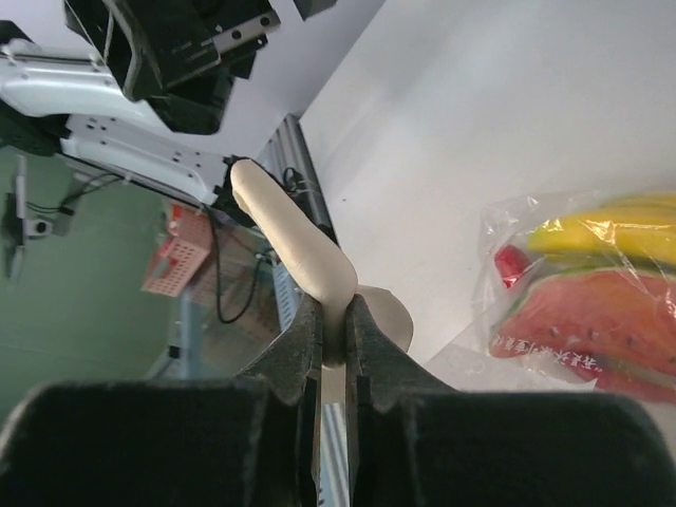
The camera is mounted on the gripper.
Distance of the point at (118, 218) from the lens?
about 1.601 metres
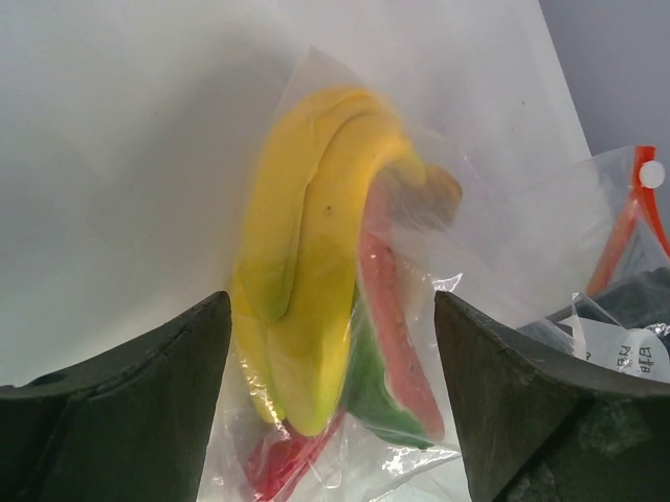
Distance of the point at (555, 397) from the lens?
about 0.068 metres
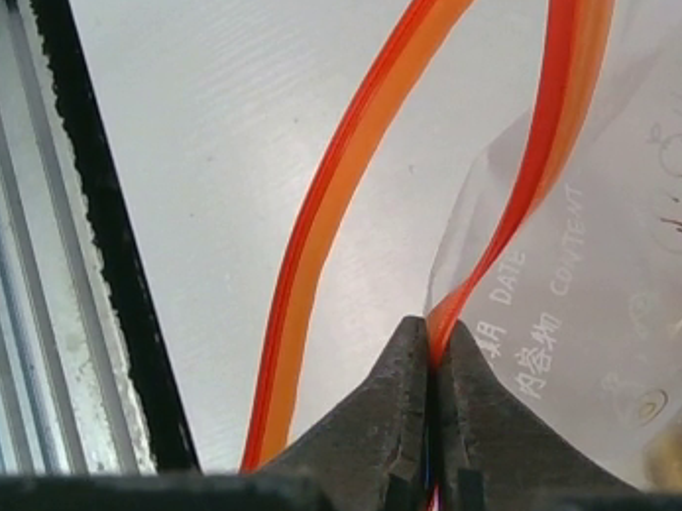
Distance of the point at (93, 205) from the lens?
about 0.398 metres
